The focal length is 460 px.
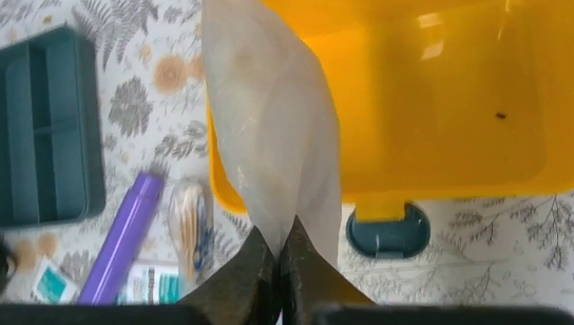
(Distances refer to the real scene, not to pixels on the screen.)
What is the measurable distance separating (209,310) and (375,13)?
1.093 feet

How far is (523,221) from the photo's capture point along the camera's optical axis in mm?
337

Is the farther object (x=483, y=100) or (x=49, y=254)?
(x=49, y=254)

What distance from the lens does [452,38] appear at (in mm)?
360

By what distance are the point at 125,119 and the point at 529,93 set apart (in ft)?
1.255

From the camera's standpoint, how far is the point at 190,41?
0.460 meters

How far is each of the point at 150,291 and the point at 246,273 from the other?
402 mm

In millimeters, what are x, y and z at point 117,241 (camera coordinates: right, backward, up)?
(-166, -443, -77)

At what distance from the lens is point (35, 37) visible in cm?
50.9

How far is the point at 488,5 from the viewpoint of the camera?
0.349 metres

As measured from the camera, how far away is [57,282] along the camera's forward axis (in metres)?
0.509

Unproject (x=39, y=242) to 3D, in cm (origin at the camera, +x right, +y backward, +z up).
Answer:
(-29.0, -52.6, -9.3)

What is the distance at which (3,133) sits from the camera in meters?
0.548

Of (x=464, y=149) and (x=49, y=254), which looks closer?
(x=464, y=149)

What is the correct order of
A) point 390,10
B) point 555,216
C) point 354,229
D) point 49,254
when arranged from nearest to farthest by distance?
point 354,229 < point 555,216 < point 390,10 < point 49,254

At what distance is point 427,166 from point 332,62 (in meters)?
0.120

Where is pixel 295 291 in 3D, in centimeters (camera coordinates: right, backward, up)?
(0.2, -8.3, -2.3)

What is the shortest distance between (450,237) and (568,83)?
0.466 ft

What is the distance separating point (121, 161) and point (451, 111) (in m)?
0.333

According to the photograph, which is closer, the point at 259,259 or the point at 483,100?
the point at 259,259

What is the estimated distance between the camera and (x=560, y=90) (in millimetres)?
295

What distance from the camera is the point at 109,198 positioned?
49.0cm

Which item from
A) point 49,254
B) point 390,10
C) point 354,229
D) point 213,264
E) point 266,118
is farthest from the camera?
point 49,254
